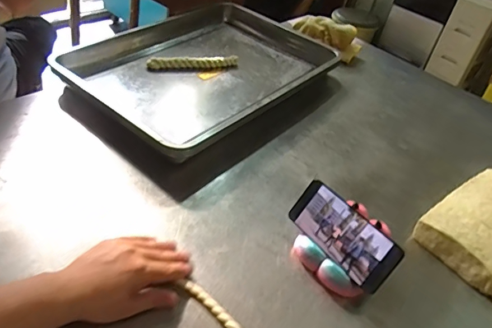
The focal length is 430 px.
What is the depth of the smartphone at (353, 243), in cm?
61.1
